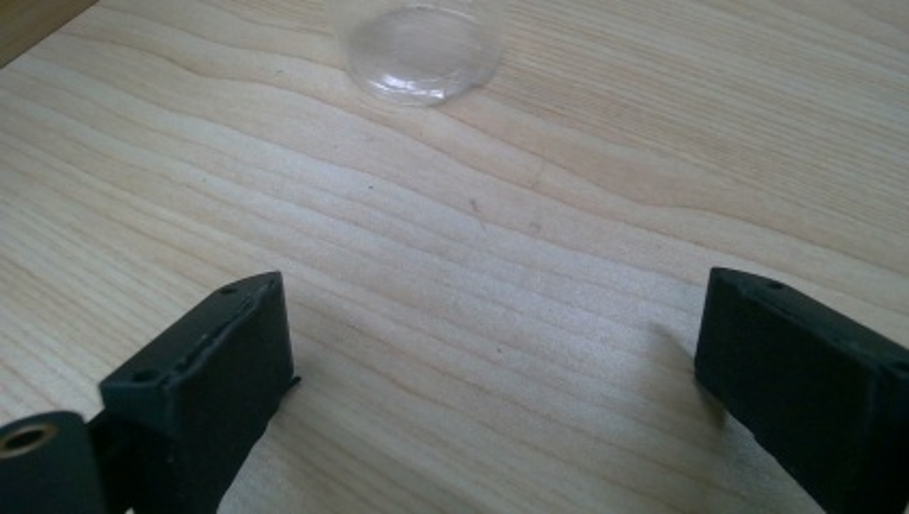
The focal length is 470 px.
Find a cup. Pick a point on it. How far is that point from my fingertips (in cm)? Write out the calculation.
Where the fingertips would meet: pixel (490, 284), depth ≈ 11.2 cm
Cup: pixel (421, 46), depth ≈ 14.6 cm
Forward = object depth − fingertip depth = 14.6 − 11.2 = 3.4 cm
Right of the fingertips ≈ -1.9 cm
Down from the fingertips ≈ -7.3 cm
Distance = √(forward² + right² + down²) = √(3.4² + (-1.9)² + (-7.3)²) = 8.3 cm
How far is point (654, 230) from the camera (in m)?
0.117
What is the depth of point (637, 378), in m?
0.100
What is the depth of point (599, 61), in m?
0.145
